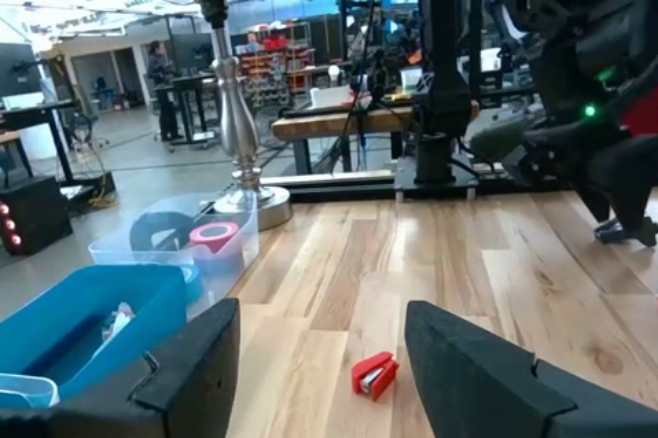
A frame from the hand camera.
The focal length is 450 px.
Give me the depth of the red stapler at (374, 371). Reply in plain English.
I'd estimate 0.35 meters.
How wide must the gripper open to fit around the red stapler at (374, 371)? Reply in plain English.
That'd be about 0.03 meters.
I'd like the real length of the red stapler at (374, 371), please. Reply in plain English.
Maybe 0.04 meters.
